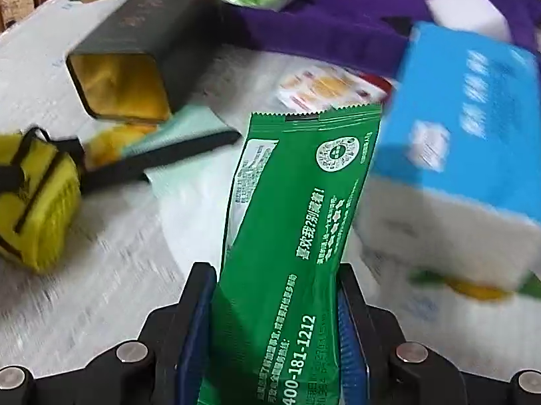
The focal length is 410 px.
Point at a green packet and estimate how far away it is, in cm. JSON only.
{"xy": [272, 380], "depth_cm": 9.7}
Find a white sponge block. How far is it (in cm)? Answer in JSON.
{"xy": [461, 7], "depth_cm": 30.3}
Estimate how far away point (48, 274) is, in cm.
20.2
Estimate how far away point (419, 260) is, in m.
0.190
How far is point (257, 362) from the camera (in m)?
0.100
